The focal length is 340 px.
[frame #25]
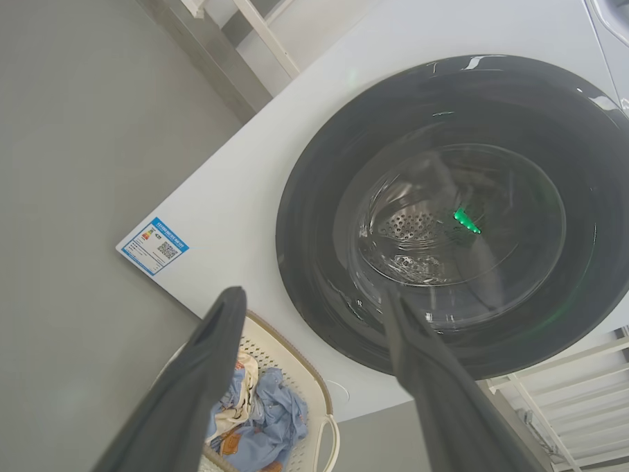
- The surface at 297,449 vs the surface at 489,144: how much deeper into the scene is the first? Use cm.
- The depth gap between the surface at 489,144 and the farther surface at 297,449 is 17.2 cm.
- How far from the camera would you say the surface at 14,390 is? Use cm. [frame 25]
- The surface at 14,390 appears at a camera distance of 39.1 cm.
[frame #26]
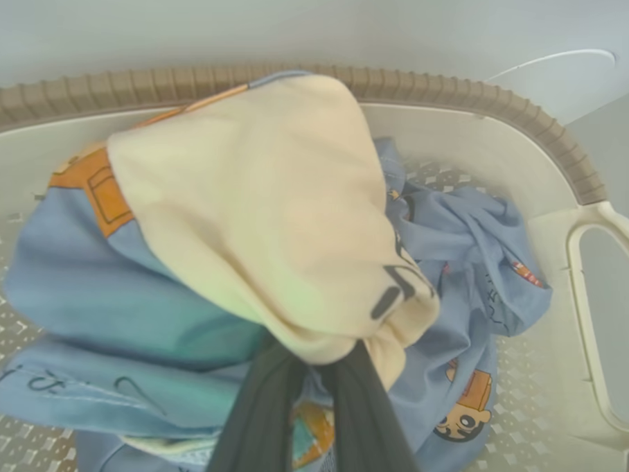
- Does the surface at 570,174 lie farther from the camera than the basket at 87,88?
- Yep.
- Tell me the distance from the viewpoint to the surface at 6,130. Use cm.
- The estimated depth of the surface at 6,130 from the camera is 11.8 cm.
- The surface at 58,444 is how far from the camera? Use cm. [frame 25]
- The surface at 58,444 lies at roughly 39.7 cm from the camera.
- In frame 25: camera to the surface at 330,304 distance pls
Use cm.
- The surface at 330,304 appears at a camera distance of 52.6 cm.
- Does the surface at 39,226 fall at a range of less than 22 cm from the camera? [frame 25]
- Nope.
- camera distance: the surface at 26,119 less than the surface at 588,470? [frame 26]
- Yep.
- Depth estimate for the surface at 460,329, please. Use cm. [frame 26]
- The range from the camera to the surface at 460,329 is 17.4 cm.
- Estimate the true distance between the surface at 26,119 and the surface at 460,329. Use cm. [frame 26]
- The surface at 26,119 and the surface at 460,329 are 20.5 cm apart.
